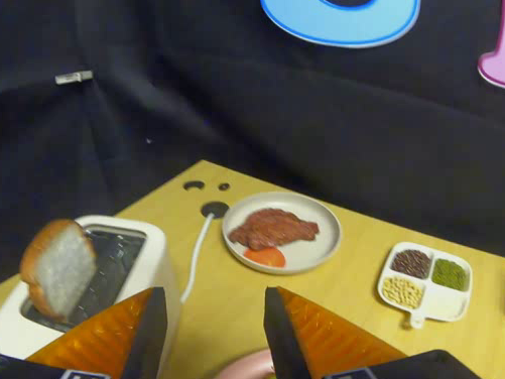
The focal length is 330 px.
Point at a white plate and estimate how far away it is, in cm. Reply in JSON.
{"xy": [307, 254], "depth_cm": 50.6}
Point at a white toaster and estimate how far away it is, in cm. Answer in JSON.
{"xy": [128, 241], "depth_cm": 32.1}
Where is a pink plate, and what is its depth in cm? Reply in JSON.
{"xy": [240, 377], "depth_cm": 28.6}
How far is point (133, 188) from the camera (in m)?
0.998
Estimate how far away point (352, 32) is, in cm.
49.7
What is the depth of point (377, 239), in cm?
53.0
